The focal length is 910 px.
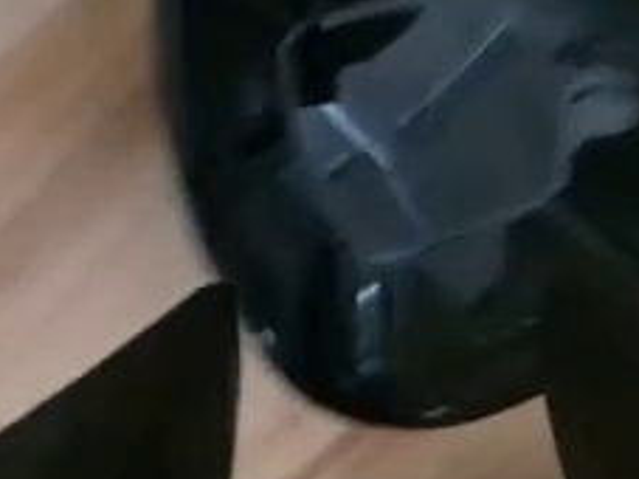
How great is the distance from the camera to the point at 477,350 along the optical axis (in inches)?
5.39

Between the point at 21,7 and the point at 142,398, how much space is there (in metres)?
0.074

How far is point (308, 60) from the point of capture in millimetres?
111

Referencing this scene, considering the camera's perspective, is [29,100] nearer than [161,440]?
No

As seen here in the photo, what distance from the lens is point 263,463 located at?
174mm

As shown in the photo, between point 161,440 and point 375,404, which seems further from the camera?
point 375,404

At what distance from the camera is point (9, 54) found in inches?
5.04

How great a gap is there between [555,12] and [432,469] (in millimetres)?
104

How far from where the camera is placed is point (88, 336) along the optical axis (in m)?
0.151

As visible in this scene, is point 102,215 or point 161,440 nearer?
point 161,440

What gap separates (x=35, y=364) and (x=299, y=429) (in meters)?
0.050

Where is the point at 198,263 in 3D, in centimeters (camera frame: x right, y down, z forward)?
(-2.0, 0.4, 15.1)

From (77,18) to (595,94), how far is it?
7.3cm

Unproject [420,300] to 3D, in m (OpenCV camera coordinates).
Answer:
(0.014, 0.008, 0.131)

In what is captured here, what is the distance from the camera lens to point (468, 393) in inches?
5.51

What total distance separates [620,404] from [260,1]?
0.197ft

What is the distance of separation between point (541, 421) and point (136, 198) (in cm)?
9.8

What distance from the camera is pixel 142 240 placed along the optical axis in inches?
5.75

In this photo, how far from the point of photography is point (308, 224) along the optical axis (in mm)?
122

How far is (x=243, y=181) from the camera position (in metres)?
0.117

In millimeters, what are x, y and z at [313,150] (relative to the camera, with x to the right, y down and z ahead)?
(-1, -11, 117)
